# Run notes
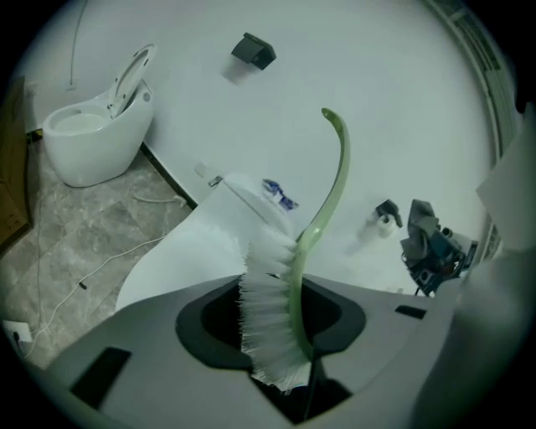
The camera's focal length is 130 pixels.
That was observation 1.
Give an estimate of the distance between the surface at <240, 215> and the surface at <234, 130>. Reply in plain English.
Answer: Between the surface at <240, 215> and the surface at <234, 130>, the distance is 48.9 centimetres.
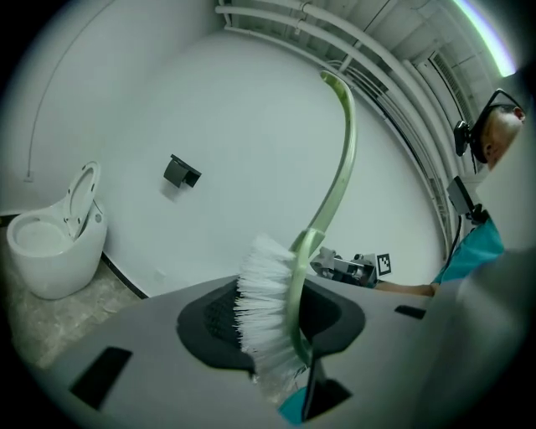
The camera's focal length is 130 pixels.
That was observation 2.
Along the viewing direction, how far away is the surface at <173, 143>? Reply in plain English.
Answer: The depth of the surface at <173, 143> is 64.7 centimetres.
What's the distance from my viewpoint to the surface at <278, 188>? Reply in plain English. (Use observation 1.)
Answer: The distance from the camera to the surface at <278, 188> is 52.1 centimetres.
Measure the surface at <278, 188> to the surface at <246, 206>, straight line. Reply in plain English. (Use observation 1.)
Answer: Straight-line distance, the surface at <278, 188> to the surface at <246, 206>: 15.3 centimetres.
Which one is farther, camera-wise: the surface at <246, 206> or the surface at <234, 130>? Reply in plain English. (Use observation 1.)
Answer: Comparing how far the surface at <246, 206> and the surface at <234, 130> are from the camera, the farther is the surface at <234, 130>.
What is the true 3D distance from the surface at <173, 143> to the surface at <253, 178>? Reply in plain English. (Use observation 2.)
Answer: The surface at <253, 178> lies at a distance from the surface at <173, 143> of about 58.8 centimetres.
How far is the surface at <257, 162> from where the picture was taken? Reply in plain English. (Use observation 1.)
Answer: The surface at <257, 162> sits 66.9 centimetres from the camera.
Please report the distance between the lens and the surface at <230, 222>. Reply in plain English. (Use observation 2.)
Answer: Along the camera's viewing axis, the surface at <230, 222> is 72.4 centimetres out.
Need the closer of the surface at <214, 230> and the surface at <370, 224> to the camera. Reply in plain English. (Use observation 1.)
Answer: Of the two, the surface at <214, 230> and the surface at <370, 224>, the one nearest the camera is the surface at <214, 230>.
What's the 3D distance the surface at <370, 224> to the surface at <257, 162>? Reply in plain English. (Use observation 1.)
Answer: The distance of the surface at <370, 224> from the surface at <257, 162> is about 80.5 centimetres.
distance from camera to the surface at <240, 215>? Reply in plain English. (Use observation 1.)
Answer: In camera coordinates, the surface at <240, 215> has a depth of 48.5 centimetres.
